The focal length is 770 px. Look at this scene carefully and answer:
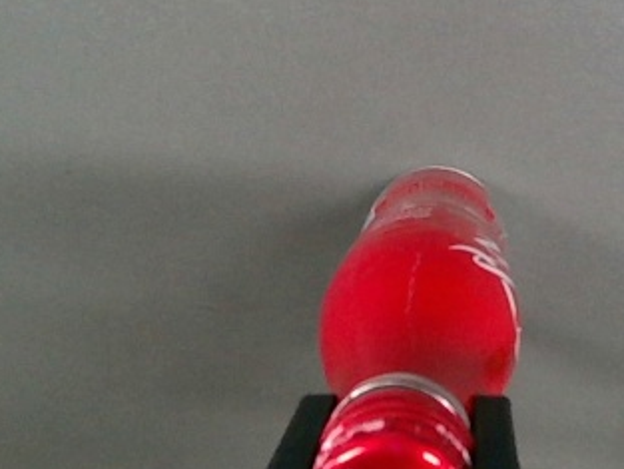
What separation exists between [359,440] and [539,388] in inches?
7.76

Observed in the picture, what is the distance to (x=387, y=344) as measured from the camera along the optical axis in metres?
0.159

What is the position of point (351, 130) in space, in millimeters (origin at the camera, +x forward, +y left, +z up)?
(289, -15, 39)

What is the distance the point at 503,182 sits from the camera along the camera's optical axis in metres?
0.283

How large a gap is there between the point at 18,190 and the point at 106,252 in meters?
0.041

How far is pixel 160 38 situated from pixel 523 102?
0.137 m

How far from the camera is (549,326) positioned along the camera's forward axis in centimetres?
29.2

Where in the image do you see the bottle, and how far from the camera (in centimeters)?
[417,296], 16.7 centimeters

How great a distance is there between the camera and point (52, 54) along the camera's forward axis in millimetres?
304

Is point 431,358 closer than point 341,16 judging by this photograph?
Yes

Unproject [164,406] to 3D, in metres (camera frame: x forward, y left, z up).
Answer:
(0.329, 0.058, -0.069)

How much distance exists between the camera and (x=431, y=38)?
0.276 m

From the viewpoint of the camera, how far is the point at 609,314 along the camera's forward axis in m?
0.287

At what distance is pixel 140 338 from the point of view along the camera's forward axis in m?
0.324

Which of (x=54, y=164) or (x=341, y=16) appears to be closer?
(x=341, y=16)

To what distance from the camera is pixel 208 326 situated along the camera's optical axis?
0.318 m

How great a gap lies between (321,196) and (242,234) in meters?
0.035

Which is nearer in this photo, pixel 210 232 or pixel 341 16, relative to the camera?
pixel 341 16
